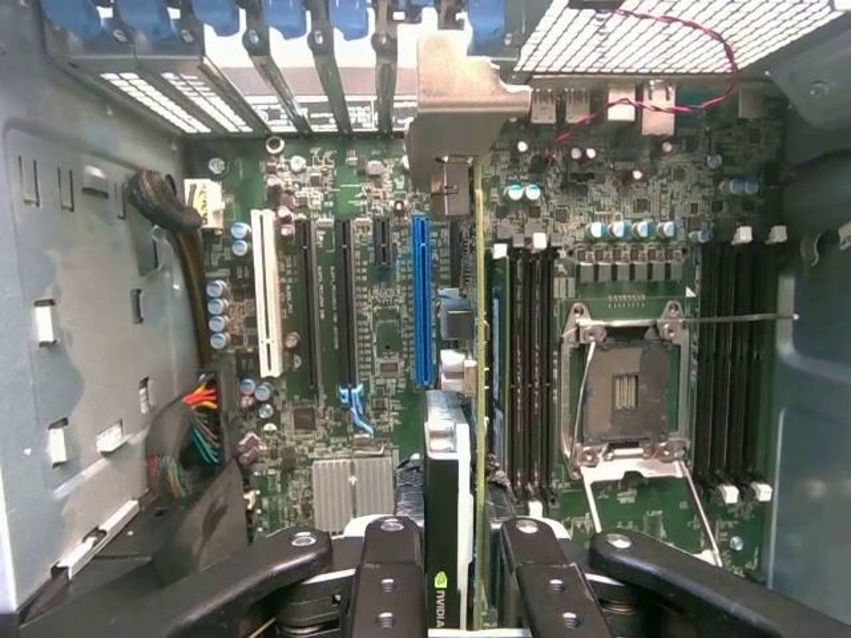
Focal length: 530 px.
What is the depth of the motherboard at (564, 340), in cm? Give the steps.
Physical size ≈ 31.6 cm
Opposite edges: (212, 344), (772, 338)
Size in pixels = √((772 - 212)² + (344 - 338)²) = 560 px
Distance = focal length · physical size / size in pixels = 530 · 31.6 / 560 = 29.9 cm
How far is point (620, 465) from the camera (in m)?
0.30
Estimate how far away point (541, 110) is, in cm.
26.5
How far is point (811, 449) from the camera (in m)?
0.28
